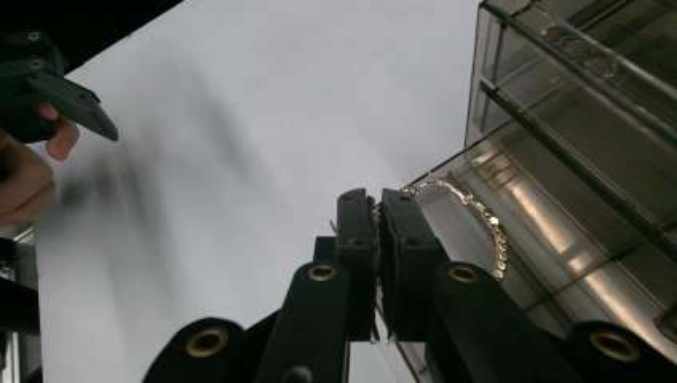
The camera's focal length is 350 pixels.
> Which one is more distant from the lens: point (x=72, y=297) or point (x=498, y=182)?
point (x=72, y=297)
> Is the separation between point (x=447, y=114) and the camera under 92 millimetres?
no
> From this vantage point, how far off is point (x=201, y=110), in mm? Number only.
281
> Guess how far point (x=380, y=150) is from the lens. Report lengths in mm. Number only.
220
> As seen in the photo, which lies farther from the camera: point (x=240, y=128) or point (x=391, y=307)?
point (x=240, y=128)
